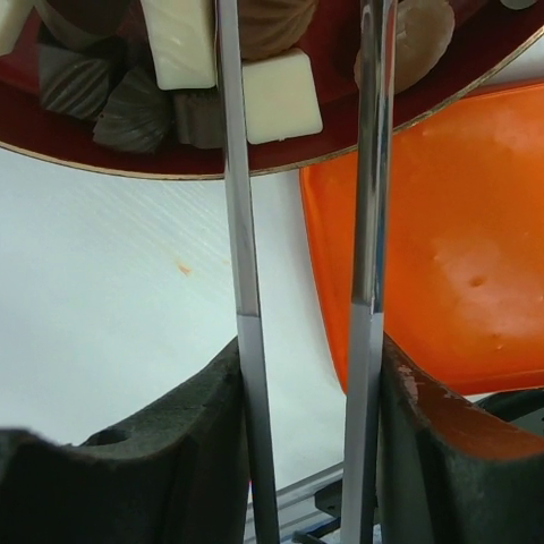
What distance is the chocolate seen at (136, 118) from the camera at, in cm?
Seen from the camera, the chocolate seen at (136, 118) lies at a depth of 15.7 cm.

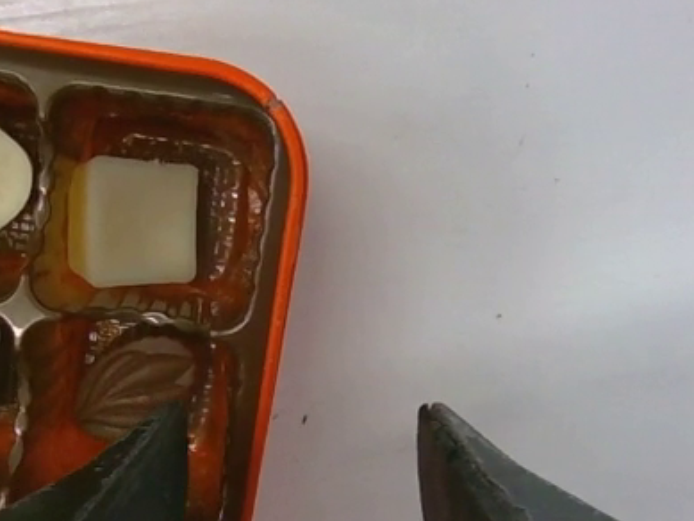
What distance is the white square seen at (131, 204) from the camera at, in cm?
Seen from the camera, the white square seen at (131, 204) lies at a depth of 16.4 cm.

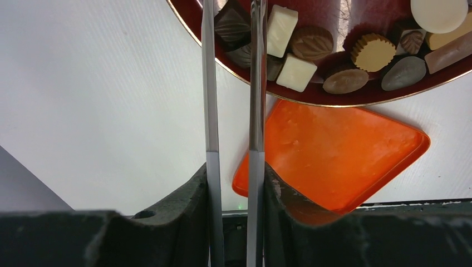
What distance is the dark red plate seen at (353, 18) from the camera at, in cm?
Seen from the camera, the dark red plate seen at (353, 18) lies at a depth of 19.0 cm.

